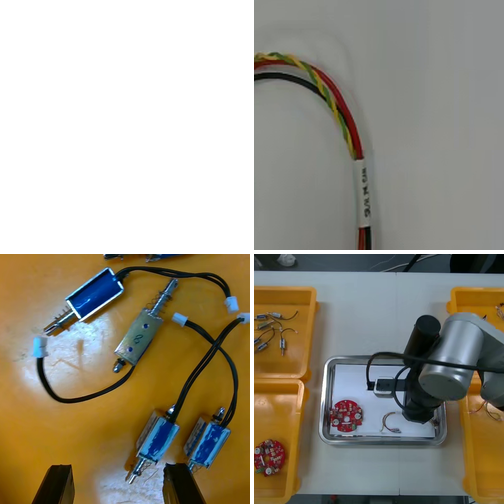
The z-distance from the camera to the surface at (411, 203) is 16.5 cm.
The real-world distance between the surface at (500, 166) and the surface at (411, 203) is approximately 3.2 cm.
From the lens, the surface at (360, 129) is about 16.2 cm away.
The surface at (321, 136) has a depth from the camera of 16.4 cm.
